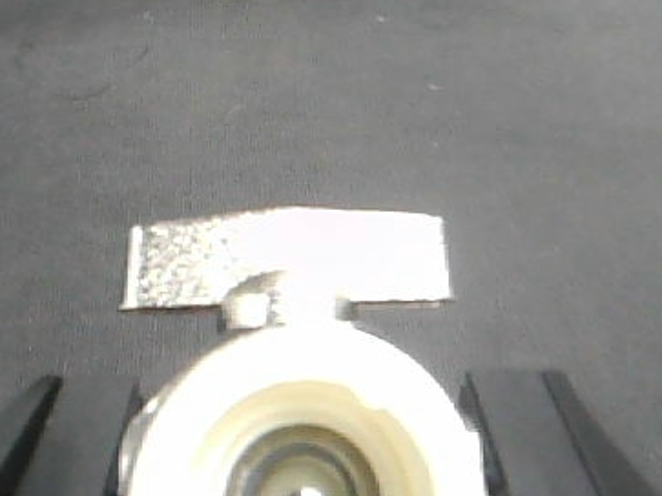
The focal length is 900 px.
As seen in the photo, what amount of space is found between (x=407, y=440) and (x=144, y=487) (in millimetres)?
28

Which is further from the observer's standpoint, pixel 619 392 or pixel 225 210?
pixel 225 210

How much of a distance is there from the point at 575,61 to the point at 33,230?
415 mm

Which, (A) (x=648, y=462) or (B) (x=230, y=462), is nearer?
(B) (x=230, y=462)

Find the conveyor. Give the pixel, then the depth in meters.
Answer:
(453, 104), 0.638 meters

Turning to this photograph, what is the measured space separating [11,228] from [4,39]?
0.260 meters

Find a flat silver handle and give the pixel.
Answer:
(290, 258)

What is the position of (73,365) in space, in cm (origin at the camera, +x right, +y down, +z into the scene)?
(-12.6, 5.8, 44.5)

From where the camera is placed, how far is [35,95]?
64.9cm

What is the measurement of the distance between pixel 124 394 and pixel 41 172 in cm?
50.2

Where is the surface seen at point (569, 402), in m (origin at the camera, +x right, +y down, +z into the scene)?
(0.027, 0.018, 0.108)

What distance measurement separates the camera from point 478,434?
10.3 cm

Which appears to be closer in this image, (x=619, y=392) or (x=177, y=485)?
(x=177, y=485)

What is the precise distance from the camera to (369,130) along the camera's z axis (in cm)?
61.1

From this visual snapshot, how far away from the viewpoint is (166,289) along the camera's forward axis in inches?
5.83

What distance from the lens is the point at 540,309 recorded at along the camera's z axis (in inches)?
18.90

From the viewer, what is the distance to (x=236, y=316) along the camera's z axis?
0.115 meters

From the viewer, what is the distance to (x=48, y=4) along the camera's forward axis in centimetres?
76.9

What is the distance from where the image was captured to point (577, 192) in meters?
0.559
